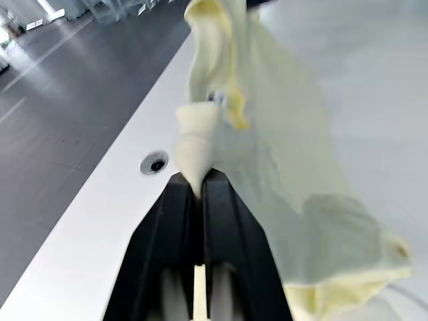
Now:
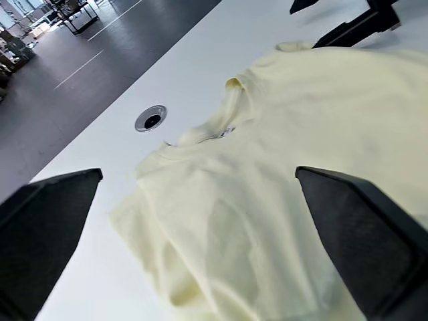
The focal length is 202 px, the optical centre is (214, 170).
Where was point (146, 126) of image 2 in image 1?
[152, 170]
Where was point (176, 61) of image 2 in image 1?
[153, 110]
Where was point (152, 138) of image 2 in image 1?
[163, 181]
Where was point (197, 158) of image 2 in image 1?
hidden
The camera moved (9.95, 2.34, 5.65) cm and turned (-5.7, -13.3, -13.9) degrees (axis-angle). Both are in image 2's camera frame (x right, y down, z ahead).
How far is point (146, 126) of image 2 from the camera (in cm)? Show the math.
Match in image 1: (152, 170)
Lens distortion: small
Without the rotation = (152, 170) rotated by (5.7, 13.3, 13.9) degrees = (204, 141)
Parallax in x = 204 - 146 = 58 px
Pixels from centre = 204 - 214 = -10 px
Depth = (focal length · move right - pixels from centre · move ahead) / parallax = (202 · 9.95 - (-10) · 5.65) / 58 = (2009.9 - (-56.5)) / 58 = 2066.4 / 58 = 35.6 cm
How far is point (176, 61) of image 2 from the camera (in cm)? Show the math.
Match in image 1: (153, 110)
Lens distortion: small
Without the rotation = (153, 110) rotated by (5.7, 13.3, 13.9) degrees = (218, 82)
Parallax in x = 218 - 176 = 42 px
Pixels from centre = 218 - 214 = 4 px
Depth = (focal length · move right - pixels from centre · move ahead) / parallax = (202 · 9.95 - 4 · 5.65) / 42 = (2009.9 - 22.6) / 42 = 1987.3 / 42 = 47.3 cm
